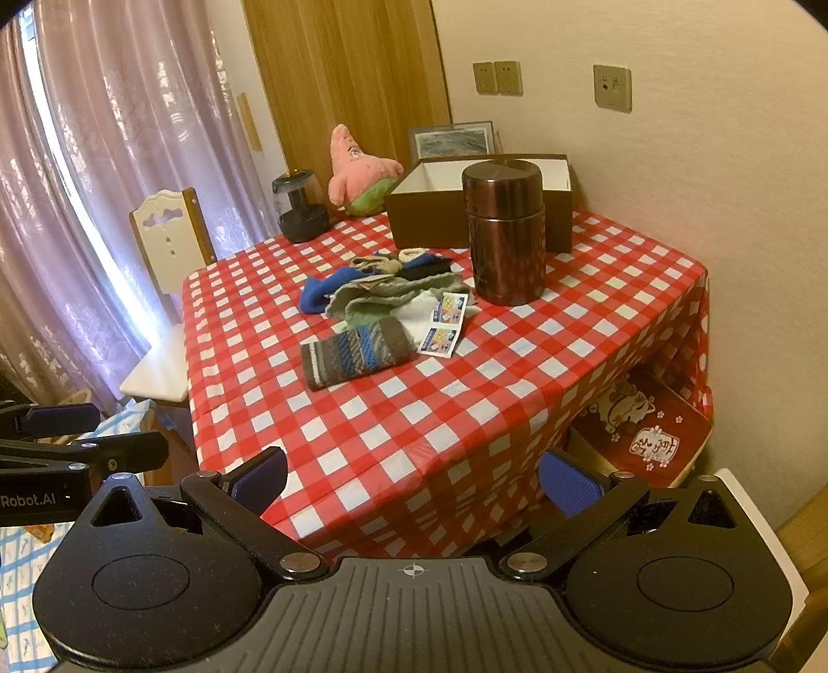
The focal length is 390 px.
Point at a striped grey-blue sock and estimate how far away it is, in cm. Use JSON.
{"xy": [357, 352], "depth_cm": 50.7}
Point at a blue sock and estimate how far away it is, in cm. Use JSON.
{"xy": [316, 295], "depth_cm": 61.3}
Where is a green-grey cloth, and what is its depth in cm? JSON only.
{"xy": [394, 293], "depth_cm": 54.4}
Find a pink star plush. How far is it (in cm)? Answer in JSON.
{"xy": [360, 171], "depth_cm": 83.4}
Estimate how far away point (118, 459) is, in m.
0.130
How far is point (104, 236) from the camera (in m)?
1.261
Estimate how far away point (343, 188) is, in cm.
83.7
